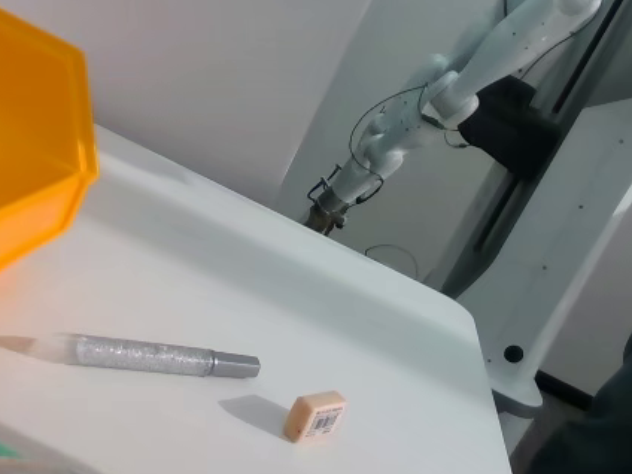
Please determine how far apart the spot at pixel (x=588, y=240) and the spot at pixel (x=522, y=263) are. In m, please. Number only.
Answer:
0.148
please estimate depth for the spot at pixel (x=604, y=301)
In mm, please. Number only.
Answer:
2703
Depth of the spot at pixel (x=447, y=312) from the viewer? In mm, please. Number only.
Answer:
775
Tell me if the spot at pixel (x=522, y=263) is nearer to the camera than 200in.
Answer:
yes
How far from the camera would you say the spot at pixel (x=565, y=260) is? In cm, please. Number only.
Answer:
201.2
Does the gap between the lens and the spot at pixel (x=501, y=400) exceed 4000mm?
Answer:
no
